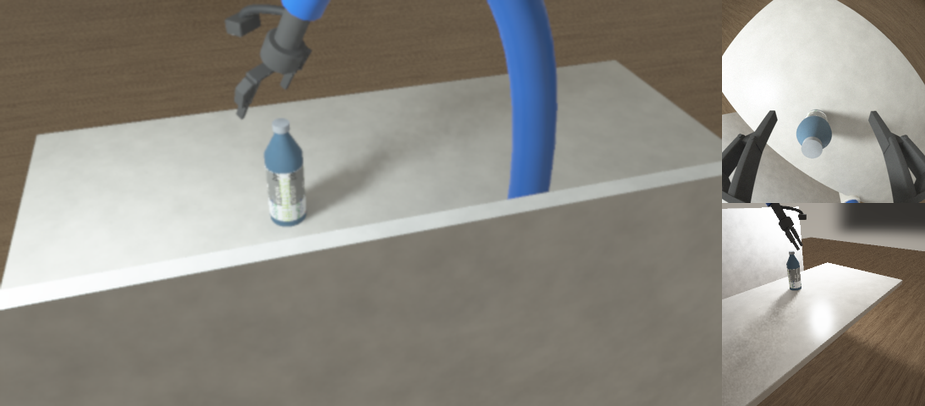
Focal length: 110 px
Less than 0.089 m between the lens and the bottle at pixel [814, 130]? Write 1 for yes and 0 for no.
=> 0
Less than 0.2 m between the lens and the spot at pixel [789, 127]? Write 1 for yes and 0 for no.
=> 0
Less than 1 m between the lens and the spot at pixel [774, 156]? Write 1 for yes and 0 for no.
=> 1
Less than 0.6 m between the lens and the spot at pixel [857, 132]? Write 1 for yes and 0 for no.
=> 1
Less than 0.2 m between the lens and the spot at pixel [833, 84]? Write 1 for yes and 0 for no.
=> 0
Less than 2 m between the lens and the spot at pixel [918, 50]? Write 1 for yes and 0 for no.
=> 1
